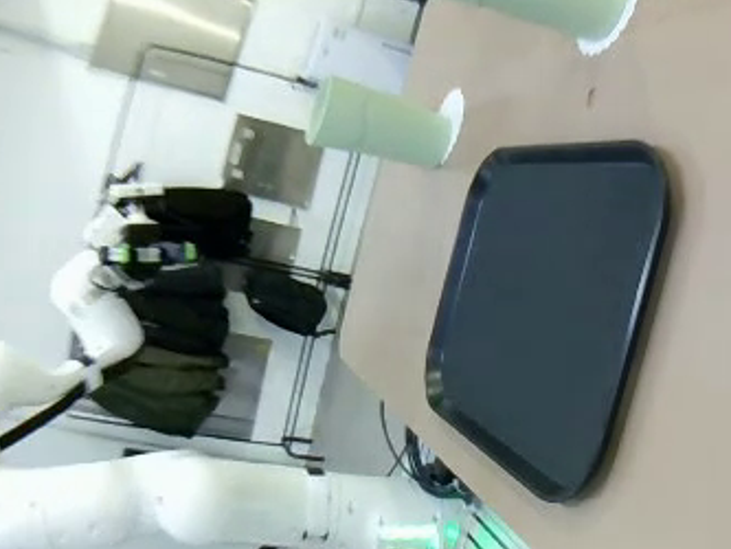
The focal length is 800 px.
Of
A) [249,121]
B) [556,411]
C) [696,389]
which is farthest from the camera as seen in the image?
[249,121]

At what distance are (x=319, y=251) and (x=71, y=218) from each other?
1422 millimetres

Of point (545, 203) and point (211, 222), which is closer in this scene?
point (545, 203)

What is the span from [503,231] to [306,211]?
3841mm

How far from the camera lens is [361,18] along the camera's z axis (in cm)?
445.5

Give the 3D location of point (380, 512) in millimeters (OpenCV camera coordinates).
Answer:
(16, 312, 1020)

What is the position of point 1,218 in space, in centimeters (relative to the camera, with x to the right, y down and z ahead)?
(-204.1, -35.0, 415.3)

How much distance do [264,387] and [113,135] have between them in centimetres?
167.7

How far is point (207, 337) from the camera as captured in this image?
13.757ft

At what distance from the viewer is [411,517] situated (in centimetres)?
102.7

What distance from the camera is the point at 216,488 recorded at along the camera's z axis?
0.93 meters

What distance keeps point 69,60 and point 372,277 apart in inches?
144.04

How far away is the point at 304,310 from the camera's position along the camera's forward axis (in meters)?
4.38

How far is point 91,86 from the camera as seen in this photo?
13.712 feet

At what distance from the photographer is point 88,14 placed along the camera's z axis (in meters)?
4.14

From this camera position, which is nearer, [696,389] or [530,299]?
[696,389]

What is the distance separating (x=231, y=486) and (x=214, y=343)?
10.958 ft

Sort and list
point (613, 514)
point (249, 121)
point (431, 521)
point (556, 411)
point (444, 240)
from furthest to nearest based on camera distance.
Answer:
point (249, 121)
point (431, 521)
point (444, 240)
point (556, 411)
point (613, 514)

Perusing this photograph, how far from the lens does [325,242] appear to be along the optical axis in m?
4.58

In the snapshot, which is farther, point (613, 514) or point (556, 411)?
point (556, 411)

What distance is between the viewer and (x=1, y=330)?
13.804 feet

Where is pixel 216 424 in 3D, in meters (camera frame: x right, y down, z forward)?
(-0.884, 0.855, 4.556)

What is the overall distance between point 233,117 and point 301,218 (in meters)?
0.69
